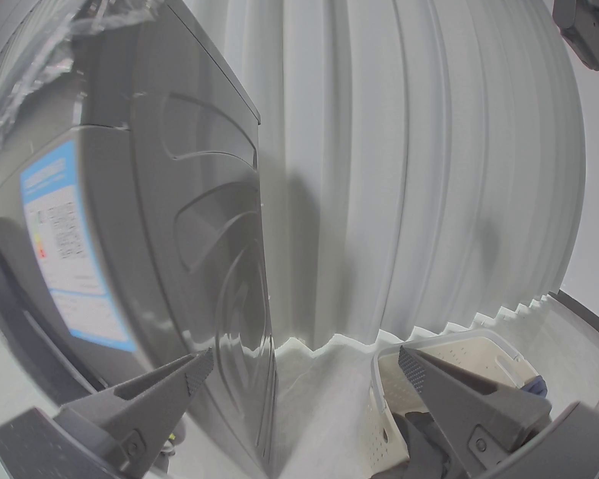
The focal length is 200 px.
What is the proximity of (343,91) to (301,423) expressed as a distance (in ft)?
3.40

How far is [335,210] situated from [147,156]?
0.56 meters

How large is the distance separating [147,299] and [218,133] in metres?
0.18

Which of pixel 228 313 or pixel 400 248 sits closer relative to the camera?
pixel 228 313

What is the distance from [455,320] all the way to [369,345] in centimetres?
50.2

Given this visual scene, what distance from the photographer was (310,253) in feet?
2.08

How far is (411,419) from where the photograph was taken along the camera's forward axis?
407 millimetres

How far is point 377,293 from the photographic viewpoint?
2.244 ft

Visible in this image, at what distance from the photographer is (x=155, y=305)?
9.3 centimetres

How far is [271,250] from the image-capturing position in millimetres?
637

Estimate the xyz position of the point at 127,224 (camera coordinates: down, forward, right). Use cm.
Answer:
(-0.9, 7.7, -8.3)

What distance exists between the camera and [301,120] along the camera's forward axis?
545 mm

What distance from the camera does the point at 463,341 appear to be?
1.227 feet

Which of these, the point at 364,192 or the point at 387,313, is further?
the point at 387,313

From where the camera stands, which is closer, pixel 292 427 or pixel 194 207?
pixel 194 207

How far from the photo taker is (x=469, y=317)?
2.468ft

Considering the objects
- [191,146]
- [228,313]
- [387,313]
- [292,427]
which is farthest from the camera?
[387,313]

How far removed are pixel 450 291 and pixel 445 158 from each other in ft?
1.79

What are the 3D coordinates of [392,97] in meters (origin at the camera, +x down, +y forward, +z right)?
(-0.436, 0.493, 0.277)

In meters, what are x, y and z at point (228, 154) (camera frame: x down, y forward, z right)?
(-0.105, 0.227, -0.086)

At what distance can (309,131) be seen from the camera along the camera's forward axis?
53.9 cm

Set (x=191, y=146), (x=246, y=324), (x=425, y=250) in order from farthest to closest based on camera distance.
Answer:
(x=425, y=250)
(x=246, y=324)
(x=191, y=146)

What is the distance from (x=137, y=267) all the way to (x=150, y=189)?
43mm
